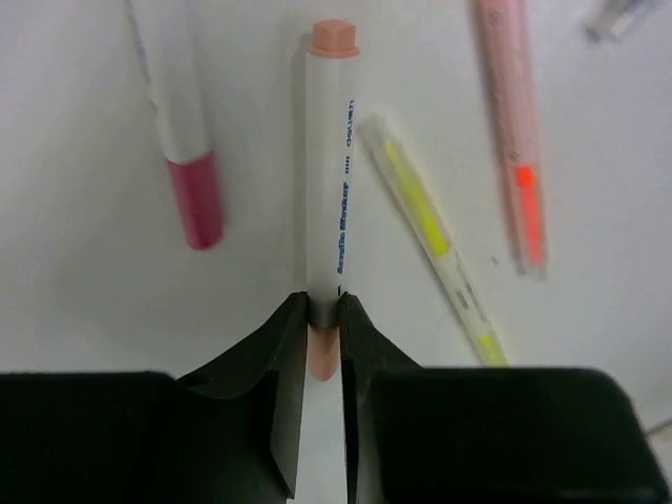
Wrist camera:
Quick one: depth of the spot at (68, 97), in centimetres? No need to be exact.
11 cm, roughly.

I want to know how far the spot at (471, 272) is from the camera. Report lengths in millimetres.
Estimated at 161 mm.

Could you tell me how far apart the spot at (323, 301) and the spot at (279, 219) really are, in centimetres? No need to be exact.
About 3 cm, straight-line.

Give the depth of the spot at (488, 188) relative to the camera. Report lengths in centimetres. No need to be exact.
That's 14 cm.

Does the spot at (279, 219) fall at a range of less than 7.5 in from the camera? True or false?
True.

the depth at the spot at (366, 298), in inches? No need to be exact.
It's roughly 6 in from the lens.

